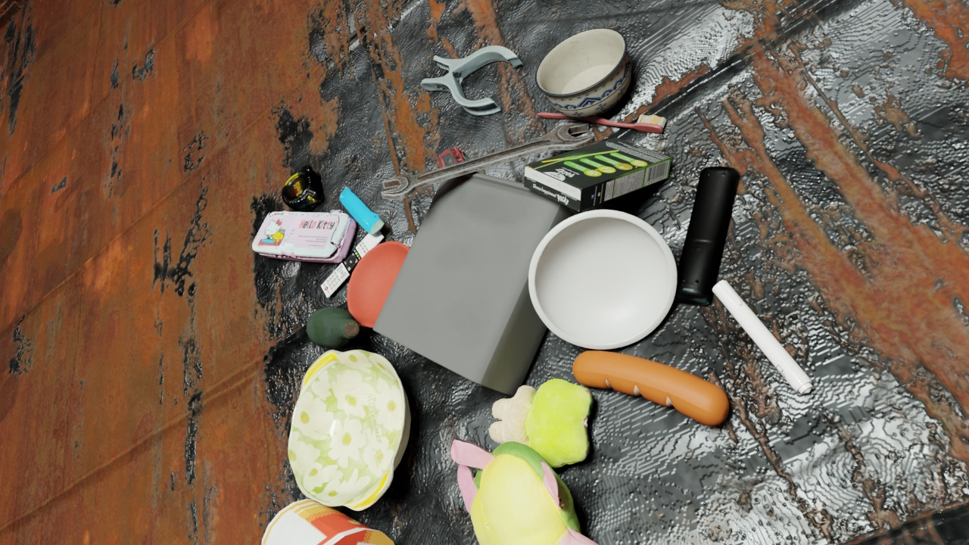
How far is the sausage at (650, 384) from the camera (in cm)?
68.8
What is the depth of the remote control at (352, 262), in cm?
101.2
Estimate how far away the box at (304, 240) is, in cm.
107.4
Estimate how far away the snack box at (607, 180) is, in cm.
75.4
